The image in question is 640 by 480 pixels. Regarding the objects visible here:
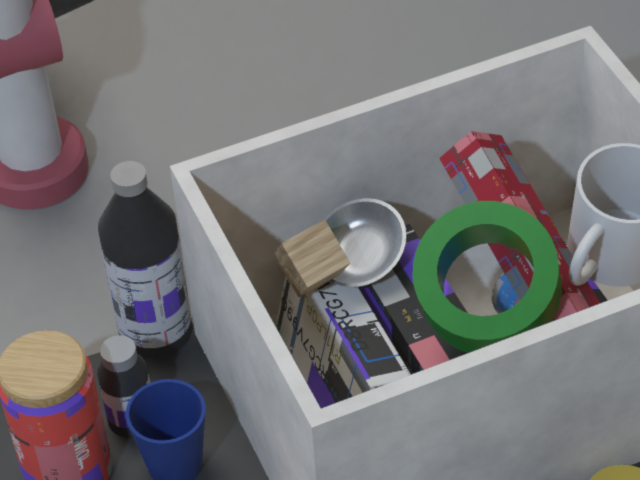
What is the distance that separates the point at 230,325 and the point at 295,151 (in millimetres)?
164

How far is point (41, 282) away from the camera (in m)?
1.72

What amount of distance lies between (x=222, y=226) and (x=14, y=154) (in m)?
0.30

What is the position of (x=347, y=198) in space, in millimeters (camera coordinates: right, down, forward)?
(25, -37, 1603)

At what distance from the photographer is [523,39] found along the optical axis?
1923 mm

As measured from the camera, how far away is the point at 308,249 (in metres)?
1.51

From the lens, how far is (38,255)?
174.2 centimetres

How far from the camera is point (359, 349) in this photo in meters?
1.51

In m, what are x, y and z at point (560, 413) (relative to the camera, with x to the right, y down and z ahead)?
(0.193, 0.139, 1.439)

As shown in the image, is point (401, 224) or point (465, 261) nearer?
point (401, 224)

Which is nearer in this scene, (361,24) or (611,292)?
(611,292)

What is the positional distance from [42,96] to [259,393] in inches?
16.87

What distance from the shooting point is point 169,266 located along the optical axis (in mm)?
1572

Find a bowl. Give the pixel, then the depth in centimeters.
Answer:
[367,239], 157.4 centimeters

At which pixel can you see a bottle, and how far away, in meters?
[144, 265], 1.554 meters

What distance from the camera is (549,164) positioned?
168.7cm

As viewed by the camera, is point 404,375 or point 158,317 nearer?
point 404,375

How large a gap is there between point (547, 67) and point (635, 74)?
0.31 m

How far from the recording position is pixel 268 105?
1.87 metres
